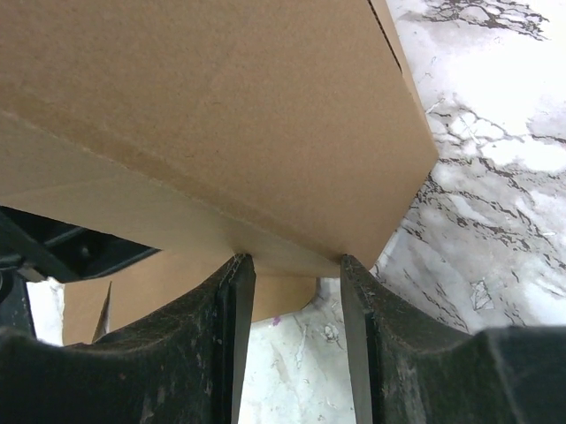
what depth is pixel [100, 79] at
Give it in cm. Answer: Depth: 6.6 centimetres.
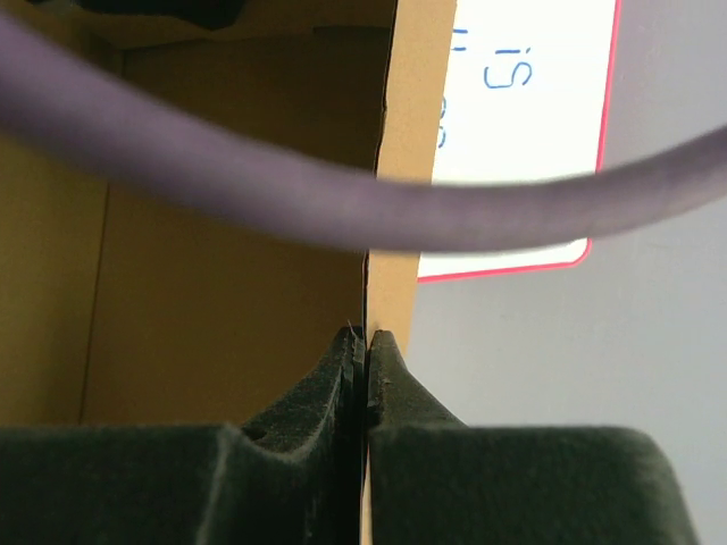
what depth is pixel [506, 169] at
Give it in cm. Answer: Depth: 45.4 centimetres.
